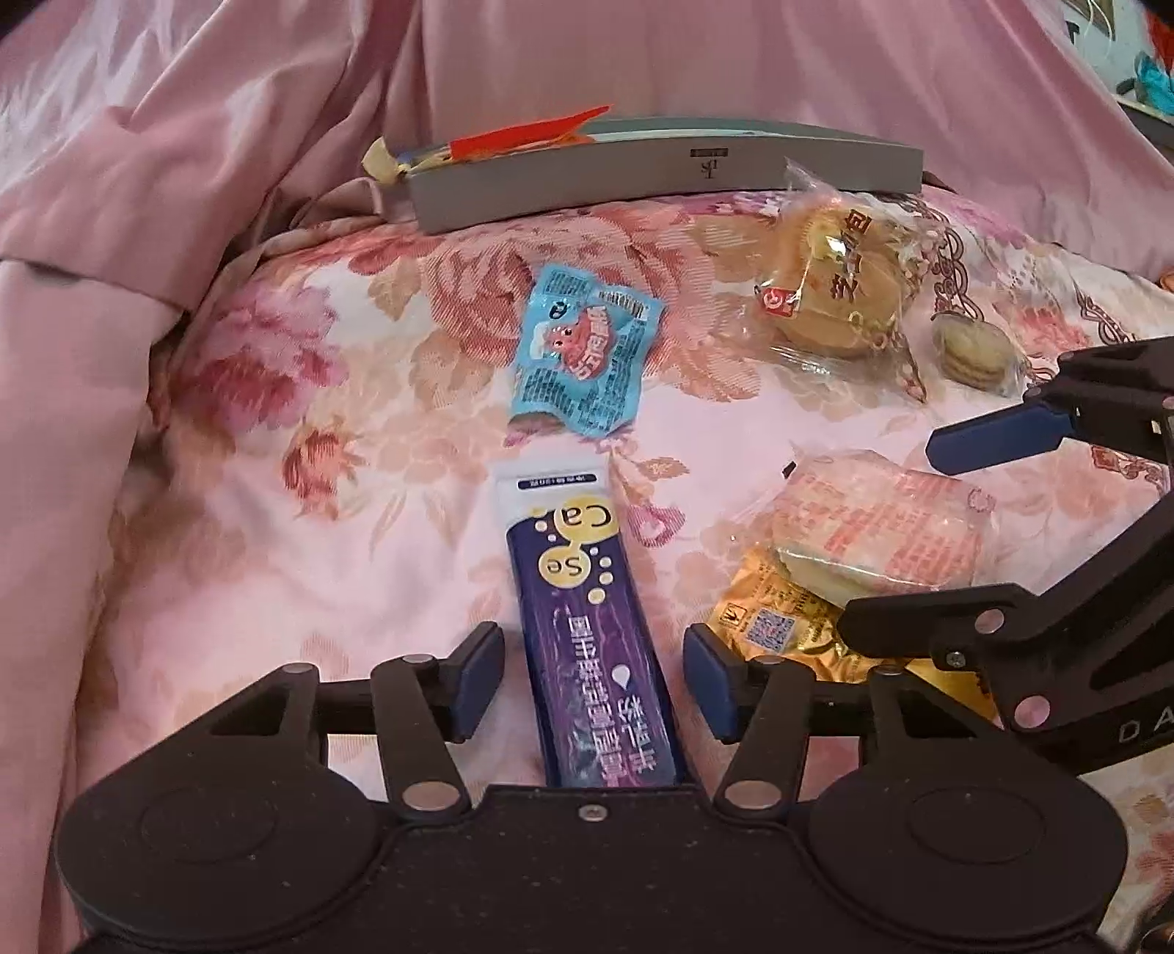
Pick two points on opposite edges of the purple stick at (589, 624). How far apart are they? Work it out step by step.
Physical size ≈ 3.2 cm
Edges: (524, 637), (641, 615)
Size in pixels = √((641 − 524)² + (637 − 615)²) = 119 px
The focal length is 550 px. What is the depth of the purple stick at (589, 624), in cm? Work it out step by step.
Distance from the camera = focal length × physical size / size in pixels = 550 × 3.2 / 119 = 14.8 cm
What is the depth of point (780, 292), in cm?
23.2
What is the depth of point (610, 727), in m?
0.124
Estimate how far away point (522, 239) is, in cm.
25.0
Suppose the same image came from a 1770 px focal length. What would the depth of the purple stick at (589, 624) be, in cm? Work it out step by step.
Distance from the camera = focal length × physical size / size in pixels = 1770 × 3.2 / 119 = 47.6 cm
